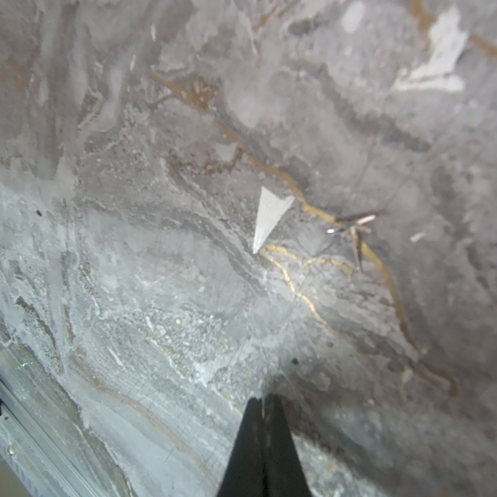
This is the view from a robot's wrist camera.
Q: In order to align with the earrings @ (353,228), should the arm translate left or right?
A: That's right.
Q: Sighting down the gripper, is the white triangular fleck @ (269,216) within 30 millimetres of that line?
A: no
Q: To center the gripper's aim on the earrings @ (353,228), which vertical direction in the camera picture?
A: Up, as the camera sees it.
